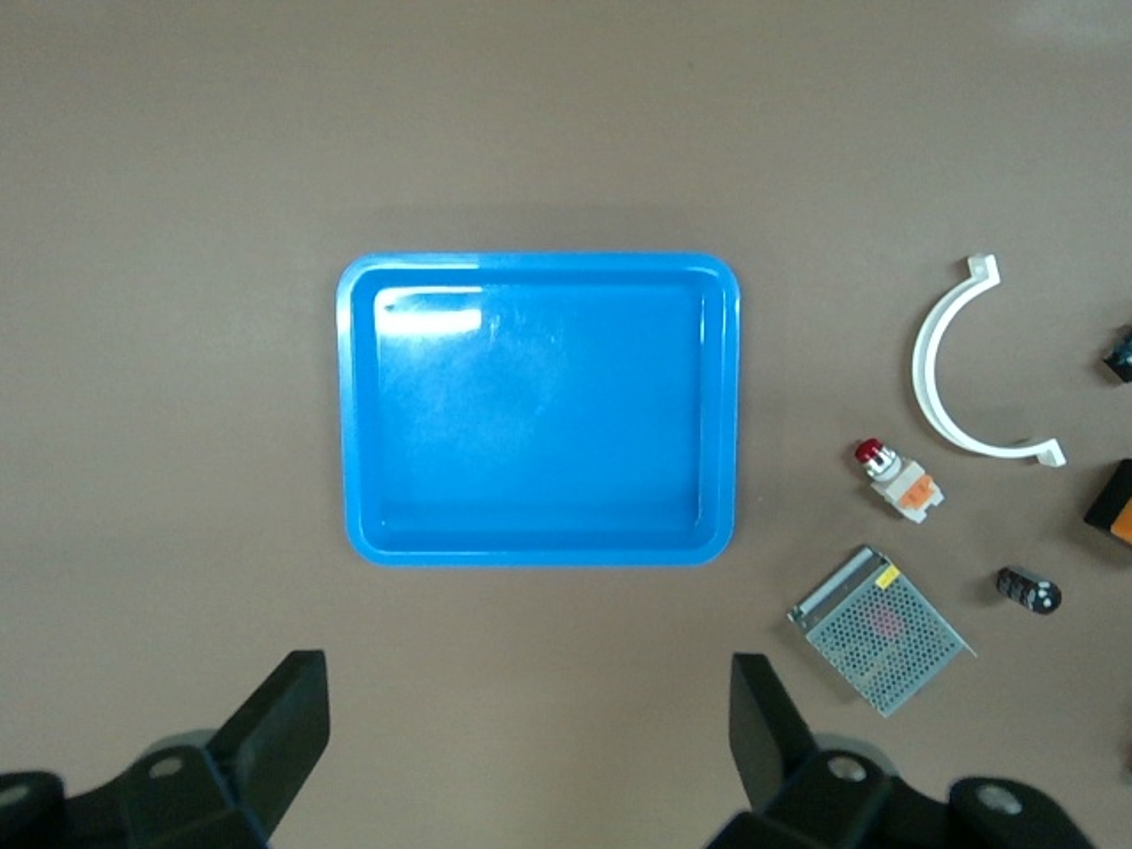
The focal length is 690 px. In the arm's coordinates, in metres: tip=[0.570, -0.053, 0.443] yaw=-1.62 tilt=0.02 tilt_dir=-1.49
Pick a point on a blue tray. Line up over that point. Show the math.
Blue tray: pixel (540, 402)
Spot straight below the gripper: (550, 459)
Gap right in the picture ≈ -0.009 m
Gap up in the picture ≈ 0.051 m
Picture right, in the arm's axes = (cos(yaw), sin(yaw)) = (cos(-1.62), sin(-1.62)) = (-0.049, -0.999)
Picture up, in the arm's axes = (-sin(yaw), cos(yaw)) = (0.999, -0.049)
Move = gap right * picture right + gap up * picture up = -0.009 * (-0.049, -0.999) + 0.051 * (0.999, -0.049) = (0.051, 0.006) m
Target = tip + move = (0.570, -0.053) + (0.051, 0.006) = (0.621, -0.047) m
Length of the move = sqrt(0.051^2 + 0.006^2) = 0.051 m
Lined up to begin with (within 0.02 m)? 0.051 >= 0.02, so no
